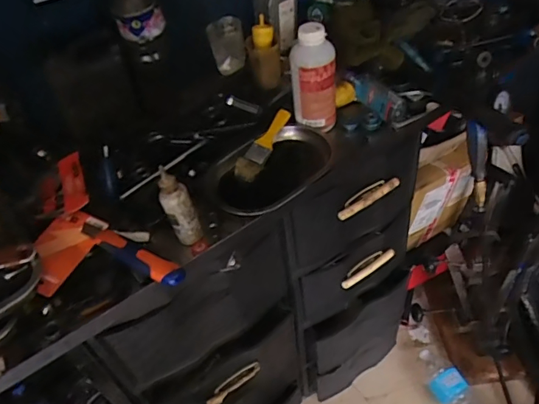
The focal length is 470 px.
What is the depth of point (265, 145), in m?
0.79
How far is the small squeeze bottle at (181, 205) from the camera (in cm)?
66.2
